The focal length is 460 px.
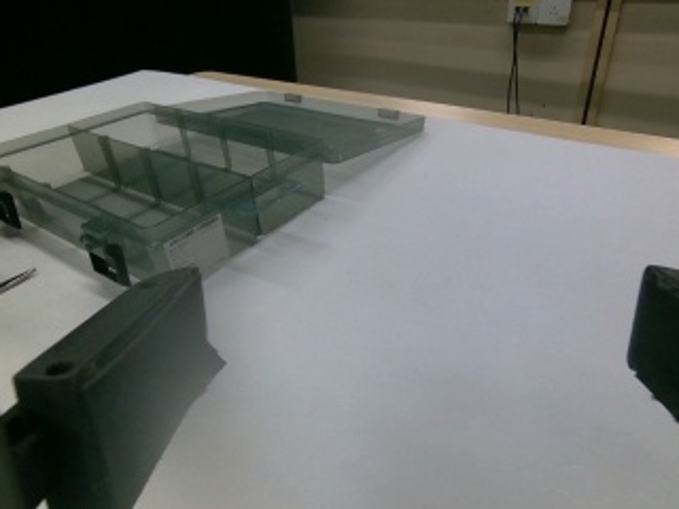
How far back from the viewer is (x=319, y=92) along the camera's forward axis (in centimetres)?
61.3

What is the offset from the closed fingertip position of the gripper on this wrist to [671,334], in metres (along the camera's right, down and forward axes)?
(0.042, 0.008, -0.033)

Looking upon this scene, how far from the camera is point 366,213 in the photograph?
298mm

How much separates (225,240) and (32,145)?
0.19m

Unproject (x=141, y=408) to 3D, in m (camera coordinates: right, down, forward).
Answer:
(-0.030, 0.023, 0.072)

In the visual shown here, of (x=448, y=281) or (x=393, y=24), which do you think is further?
(x=393, y=24)

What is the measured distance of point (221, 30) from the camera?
1220 millimetres

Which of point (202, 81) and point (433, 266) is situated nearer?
point (433, 266)

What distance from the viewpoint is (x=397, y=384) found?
0.18 m

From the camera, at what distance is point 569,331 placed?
19.5 cm

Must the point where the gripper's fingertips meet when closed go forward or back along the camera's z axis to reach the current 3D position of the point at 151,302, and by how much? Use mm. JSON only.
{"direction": "back", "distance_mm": 31}

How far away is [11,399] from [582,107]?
156.2 centimetres

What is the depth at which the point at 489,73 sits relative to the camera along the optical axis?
1452mm

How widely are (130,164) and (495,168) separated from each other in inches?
10.19

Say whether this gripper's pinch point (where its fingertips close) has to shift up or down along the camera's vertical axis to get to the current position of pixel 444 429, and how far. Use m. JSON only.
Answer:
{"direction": "down", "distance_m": 0.057}

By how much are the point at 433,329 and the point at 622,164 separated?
0.23 meters

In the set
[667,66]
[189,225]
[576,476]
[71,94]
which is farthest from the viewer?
[667,66]

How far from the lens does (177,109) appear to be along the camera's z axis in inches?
14.70

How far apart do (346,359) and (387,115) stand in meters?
0.30

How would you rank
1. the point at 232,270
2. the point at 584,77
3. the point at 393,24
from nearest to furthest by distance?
1. the point at 232,270
2. the point at 584,77
3. the point at 393,24

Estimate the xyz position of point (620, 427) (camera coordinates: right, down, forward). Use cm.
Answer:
(10.0, 6.2, 15.6)

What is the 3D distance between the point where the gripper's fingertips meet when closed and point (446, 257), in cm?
14.4

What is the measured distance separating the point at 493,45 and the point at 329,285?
56.23 inches

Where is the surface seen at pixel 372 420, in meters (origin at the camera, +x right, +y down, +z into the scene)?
(0.012, 0.062, 0.170)

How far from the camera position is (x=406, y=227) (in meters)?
0.28

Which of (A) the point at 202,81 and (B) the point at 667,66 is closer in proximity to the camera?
(A) the point at 202,81

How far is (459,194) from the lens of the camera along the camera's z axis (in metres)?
0.31
